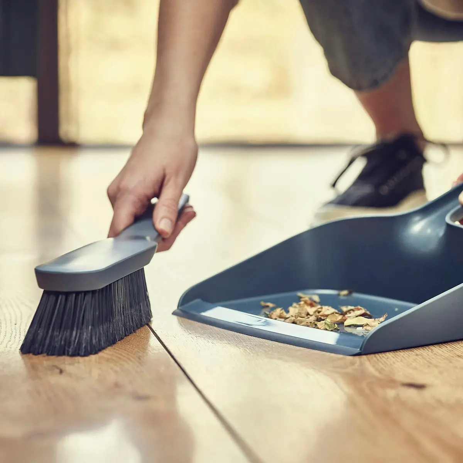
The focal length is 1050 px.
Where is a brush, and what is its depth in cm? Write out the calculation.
Position in the image: (95, 292)
Endpoints: (35, 354), (188, 196)
Size in the image = √((188 − 35)² + (354 − 196)²) = 220 px
True size ≈ 20.0 cm
Distance from the camera = focal length × true size ÷ size in the image = 1050 × 20.0 ÷ 220 = 95.5 cm
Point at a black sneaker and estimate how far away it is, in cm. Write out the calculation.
Position in the image: (381, 183)
Endpoints: (312, 224), (421, 155)
Size in the image = √((421 − 312)² + (224 − 155)²) = 129 px
True size ≈ 21.0 cm
Distance from the camera = focal length × true size ÷ size in the image = 1050 × 21.0 ÷ 129 = 170.9 cm
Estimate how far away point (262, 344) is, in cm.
98.2
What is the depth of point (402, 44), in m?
1.739
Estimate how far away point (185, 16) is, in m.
1.256
